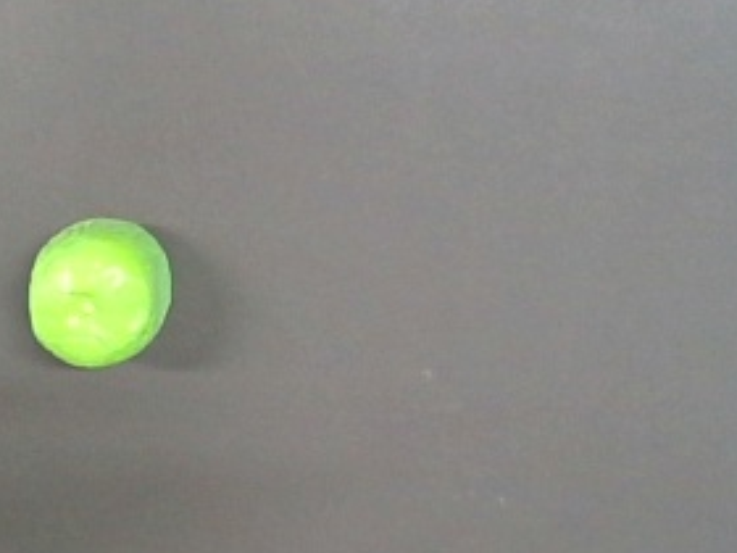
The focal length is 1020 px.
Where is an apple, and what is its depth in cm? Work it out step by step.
Location: (96, 296)
Edge pixels: (100, 219), (100, 369)
Apparent size = 369 − 219 = 150 px
True size ≈ 7.5 cm
Depth = focal length × true size / apparent size = 1020 × 7.5 / 150 = 51.0 cm
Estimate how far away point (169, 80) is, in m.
0.54
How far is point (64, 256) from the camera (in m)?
0.50
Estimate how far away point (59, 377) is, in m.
0.57
